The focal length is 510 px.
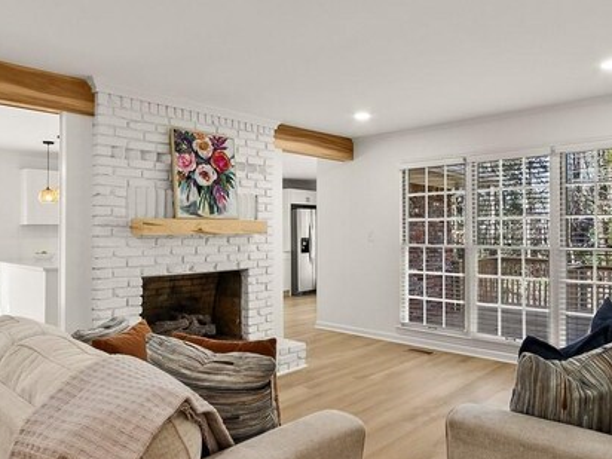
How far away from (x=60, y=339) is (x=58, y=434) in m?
0.66

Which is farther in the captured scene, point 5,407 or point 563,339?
point 563,339

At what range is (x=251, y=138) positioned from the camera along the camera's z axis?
4.95 meters

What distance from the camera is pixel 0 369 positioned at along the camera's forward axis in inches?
64.9

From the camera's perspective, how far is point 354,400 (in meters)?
3.82

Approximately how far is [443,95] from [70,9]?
280cm

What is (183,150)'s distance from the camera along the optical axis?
4.37 metres

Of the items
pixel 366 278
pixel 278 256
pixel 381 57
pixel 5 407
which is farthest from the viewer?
pixel 366 278

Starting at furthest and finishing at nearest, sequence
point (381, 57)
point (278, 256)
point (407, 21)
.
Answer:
point (278, 256), point (381, 57), point (407, 21)

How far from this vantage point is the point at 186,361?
5.21 ft

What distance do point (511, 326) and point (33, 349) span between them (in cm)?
429

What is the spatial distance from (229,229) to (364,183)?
2.19m

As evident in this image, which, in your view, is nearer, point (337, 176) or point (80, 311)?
point (80, 311)

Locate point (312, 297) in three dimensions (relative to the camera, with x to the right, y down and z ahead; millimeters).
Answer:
(146, 1278, 9524)

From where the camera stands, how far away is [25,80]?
368 cm

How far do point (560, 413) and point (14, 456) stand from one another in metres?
1.41

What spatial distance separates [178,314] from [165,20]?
292cm

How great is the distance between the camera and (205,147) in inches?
178

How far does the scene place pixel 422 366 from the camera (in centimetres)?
472

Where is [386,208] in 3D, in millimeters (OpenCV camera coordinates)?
(966, -246, 5913)

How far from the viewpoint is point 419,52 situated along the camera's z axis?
3162 millimetres

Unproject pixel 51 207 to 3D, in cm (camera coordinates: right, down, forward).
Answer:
(-348, -31, 732)
